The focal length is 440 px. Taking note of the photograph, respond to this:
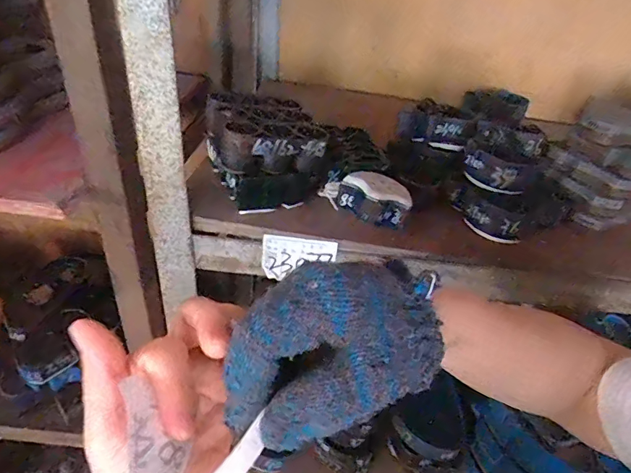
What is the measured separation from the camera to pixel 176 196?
39.7 cm

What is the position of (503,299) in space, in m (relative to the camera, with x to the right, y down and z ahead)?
(0.193, 0.064, 0.444)

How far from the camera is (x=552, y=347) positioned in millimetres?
306

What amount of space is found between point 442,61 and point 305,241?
656 millimetres

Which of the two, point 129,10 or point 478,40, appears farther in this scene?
point 478,40

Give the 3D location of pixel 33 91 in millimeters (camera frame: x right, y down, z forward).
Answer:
(-316, -163, 514)

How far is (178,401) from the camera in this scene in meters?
0.20

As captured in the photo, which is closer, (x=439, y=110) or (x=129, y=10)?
(x=129, y=10)

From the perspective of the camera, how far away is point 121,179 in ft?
1.53

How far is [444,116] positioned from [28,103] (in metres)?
0.48

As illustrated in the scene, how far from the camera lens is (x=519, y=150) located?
506mm

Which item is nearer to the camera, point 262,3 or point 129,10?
point 129,10

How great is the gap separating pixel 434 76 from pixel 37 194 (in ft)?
2.69

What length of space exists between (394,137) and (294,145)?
188 mm

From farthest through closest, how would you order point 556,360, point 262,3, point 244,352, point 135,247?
point 262,3
point 135,247
point 556,360
point 244,352

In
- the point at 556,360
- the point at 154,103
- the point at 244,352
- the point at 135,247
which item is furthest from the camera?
the point at 135,247

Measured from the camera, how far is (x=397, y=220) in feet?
1.44

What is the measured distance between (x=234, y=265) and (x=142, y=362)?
237 millimetres

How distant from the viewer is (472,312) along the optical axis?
26.0 cm

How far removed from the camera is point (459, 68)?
2.989 feet

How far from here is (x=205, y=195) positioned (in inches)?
19.65

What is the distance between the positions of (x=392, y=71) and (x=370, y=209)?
0.66 meters

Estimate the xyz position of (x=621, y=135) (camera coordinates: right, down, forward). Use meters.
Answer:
(0.312, -0.103, 0.435)
